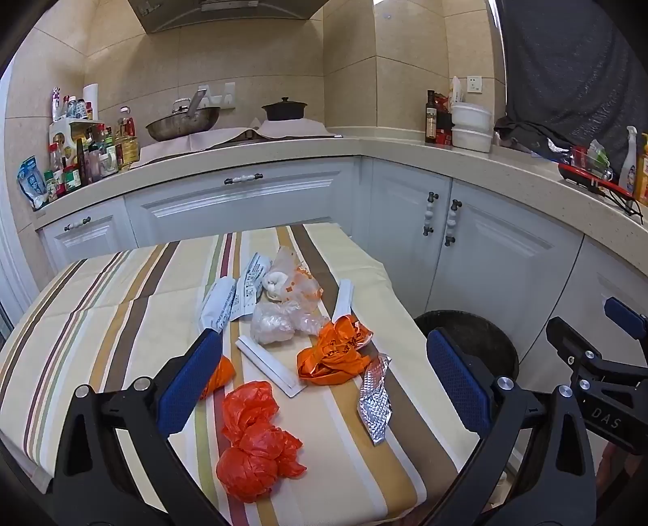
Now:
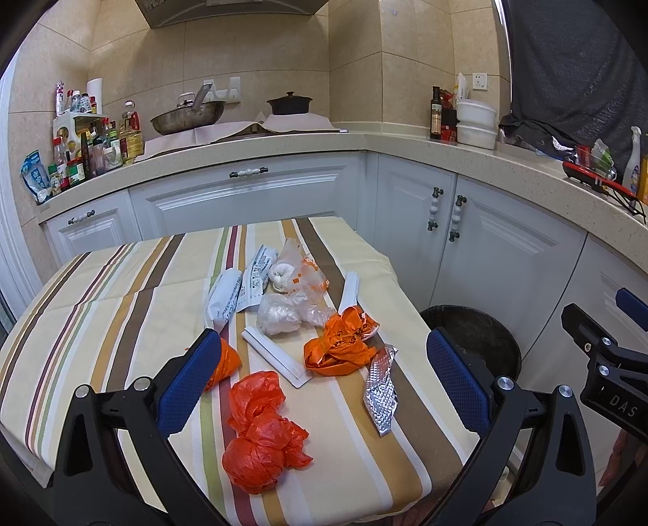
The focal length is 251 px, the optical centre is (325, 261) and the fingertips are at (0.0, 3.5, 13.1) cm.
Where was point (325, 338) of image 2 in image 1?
[318, 347]
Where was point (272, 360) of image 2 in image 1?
[265, 370]
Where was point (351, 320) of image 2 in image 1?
[344, 330]
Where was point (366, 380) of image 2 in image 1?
[360, 390]
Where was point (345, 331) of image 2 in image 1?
[338, 340]
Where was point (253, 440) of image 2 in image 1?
[246, 450]
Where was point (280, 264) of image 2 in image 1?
[274, 272]
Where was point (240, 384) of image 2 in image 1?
[233, 394]
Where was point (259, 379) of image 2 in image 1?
[252, 390]
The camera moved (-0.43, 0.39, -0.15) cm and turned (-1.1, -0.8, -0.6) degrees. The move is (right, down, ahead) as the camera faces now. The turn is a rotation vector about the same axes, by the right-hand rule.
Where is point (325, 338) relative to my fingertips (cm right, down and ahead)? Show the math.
Match in image 1: (318, 347)
Lens distortion: small
Corrected for the turn = (318, 347) rotated by (1.1, 0.8, 0.6) degrees = (321, 342)
Parallax in x = 321 − 325 = -4 px, too small to triangulate
Depth by eye ≈ 20.7 cm
Right of the camera ≈ 0.1 cm
Down from the camera ≈ 6.5 cm
Offset = (right, down, depth) − fingertips = (0.1, 6.5, 20.7) − (0.0, 3.5, 13.1) = (0.1, 3.0, 7.6) cm
Between the fingers? no
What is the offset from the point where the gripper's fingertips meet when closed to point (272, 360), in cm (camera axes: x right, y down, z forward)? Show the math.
Match in image 1: (265, 370)
Lens distortion: small
Corrected for the turn = (265, 370) rotated by (1.1, 0.8, 0.6) degrees = (268, 363)
Parallax in x = 268 − 272 = -4 px, too small to triangulate
Depth by eye ≈ 22.2 cm
Right of the camera ≈ -5.0 cm
Down from the camera ≈ 9.5 cm
Offset = (right, down, depth) − fingertips = (-5.0, 9.5, 22.2) − (0.0, 3.5, 13.1) = (-5.0, 6.0, 9.1) cm
Between the fingers? no
